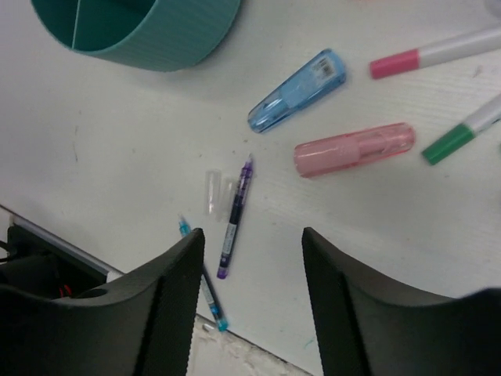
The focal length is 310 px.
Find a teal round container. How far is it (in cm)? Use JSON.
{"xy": [168, 34], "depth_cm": 20.3}
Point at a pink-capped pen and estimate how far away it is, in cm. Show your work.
Position in the image: (430, 55)
Opposite edges: (433, 43), (438, 64)
Apparent size = sqrt((438 - 433)**2 + (64 - 43)**2) = 22 px
True size ~ 1.3 cm
Distance from the camera = focal length * true size / apparent size = 310 * 1.3 / 22 = 18.3 cm
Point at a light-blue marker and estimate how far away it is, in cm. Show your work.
Position in the image: (297, 90)
Opposite edges: (251, 128), (341, 60)
Apparent size = sqrt((341 - 251)**2 + (128 - 60)**2) = 113 px
True size ~ 8.4 cm
Distance from the camera = focal length * true size / apparent size = 310 * 8.4 / 113 = 23.0 cm
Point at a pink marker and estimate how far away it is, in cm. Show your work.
Position in the image: (354, 150)
Opposite edges: (294, 163), (415, 134)
Apparent size = sqrt((415 - 294)**2 + (163 - 134)**2) = 124 px
True size ~ 8.6 cm
Distance from the camera = focal length * true size / apparent size = 310 * 8.6 / 124 = 21.5 cm
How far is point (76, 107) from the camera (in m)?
0.357
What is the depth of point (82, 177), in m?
0.370
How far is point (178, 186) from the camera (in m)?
0.308
